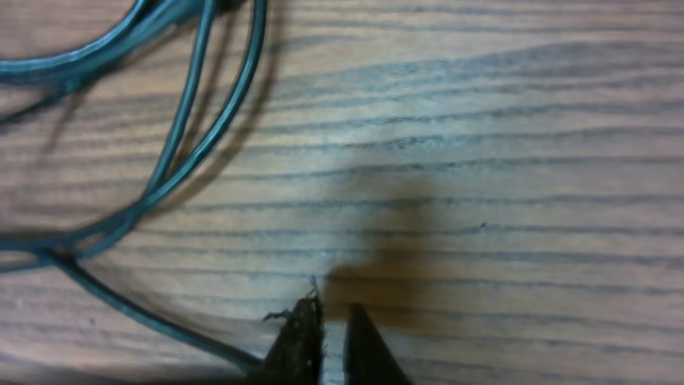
From this vantage point, how far off is the point at (266, 184)?

0.120 m

Estimate the distance from the camera to the point at (43, 237).

0.131 m

What distance separates the point at (654, 240) from the camera?

0.104 m

Give me the range from the camera to the point at (304, 196).

0.119 m

Say how far the point at (266, 184) is from the point at (304, 196).

0.014 m

Tell me by how much the point at (100, 68) is farther from the camera than the point at (658, 310).

0.026 m

What distance is there between the point at (134, 356) and the point at (43, 237)?

0.057 m

how far is the point at (658, 310) from the point at (100, 68) in real life

0.205 m

